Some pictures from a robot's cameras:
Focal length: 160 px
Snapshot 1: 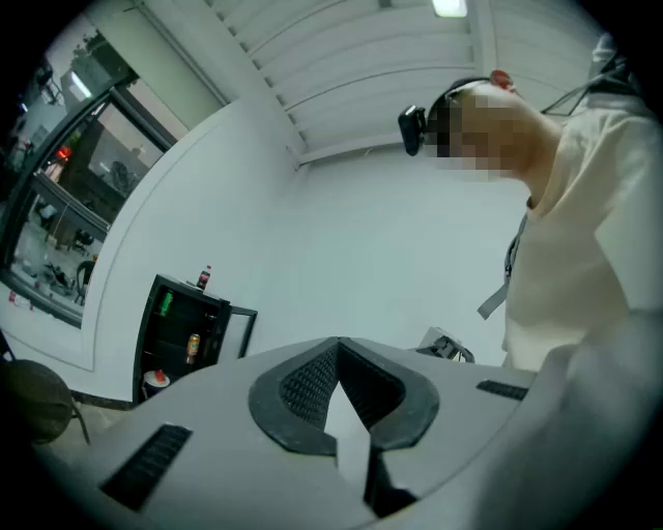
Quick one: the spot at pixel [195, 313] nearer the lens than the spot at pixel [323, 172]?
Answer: Yes
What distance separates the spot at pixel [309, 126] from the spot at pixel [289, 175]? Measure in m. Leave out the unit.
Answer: 0.61
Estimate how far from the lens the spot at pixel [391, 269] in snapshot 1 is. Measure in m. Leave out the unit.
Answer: 0.87
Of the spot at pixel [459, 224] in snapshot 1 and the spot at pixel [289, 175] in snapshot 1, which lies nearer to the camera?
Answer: spot at pixel [459, 224] in snapshot 1
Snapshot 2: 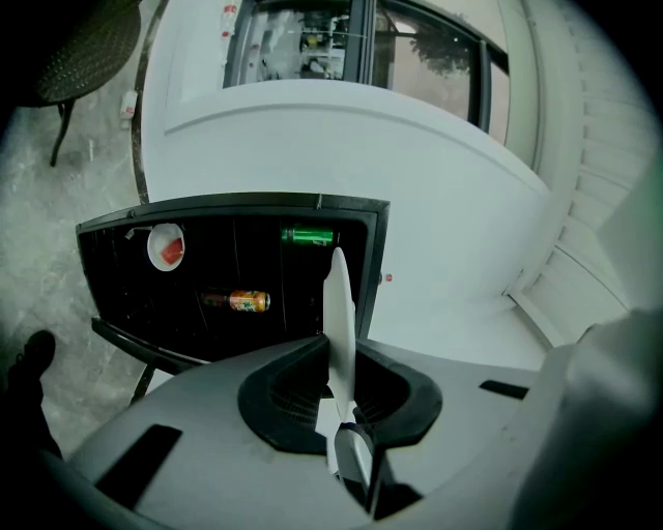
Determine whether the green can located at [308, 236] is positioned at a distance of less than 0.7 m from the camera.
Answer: Yes
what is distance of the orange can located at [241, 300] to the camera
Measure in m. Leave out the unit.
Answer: 0.41
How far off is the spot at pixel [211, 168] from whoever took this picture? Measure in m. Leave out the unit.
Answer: 0.41
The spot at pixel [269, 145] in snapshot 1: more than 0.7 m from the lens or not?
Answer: Yes
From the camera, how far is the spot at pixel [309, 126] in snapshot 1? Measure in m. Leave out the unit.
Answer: 1.41
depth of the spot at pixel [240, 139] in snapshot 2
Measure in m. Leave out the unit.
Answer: 0.40
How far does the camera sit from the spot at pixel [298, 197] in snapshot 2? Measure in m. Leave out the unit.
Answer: 0.21
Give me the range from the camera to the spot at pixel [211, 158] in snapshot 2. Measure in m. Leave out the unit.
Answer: 0.40
